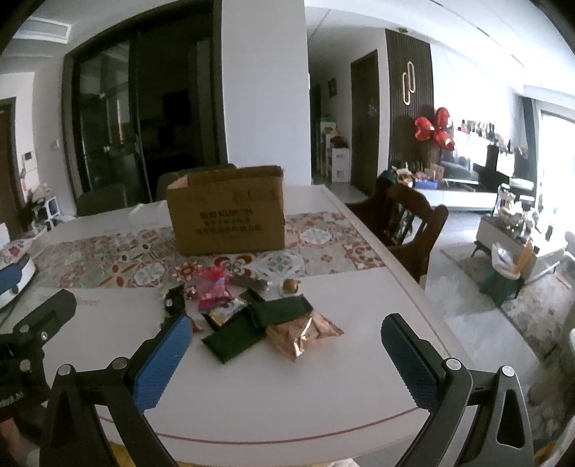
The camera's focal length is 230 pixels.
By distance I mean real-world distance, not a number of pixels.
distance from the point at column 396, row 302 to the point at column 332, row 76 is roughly four hundred fifty-four centimetres
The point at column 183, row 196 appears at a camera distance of forty centimetres.
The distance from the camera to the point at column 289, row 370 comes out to twenty-three centimetres.
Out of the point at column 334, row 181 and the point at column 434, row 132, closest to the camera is the point at column 434, row 132.
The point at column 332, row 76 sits three hundred fifty-eight centimetres from the camera.
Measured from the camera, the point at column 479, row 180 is two hundred fifty-one centimetres away.
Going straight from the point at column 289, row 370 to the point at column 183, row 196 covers thirty-four centimetres.
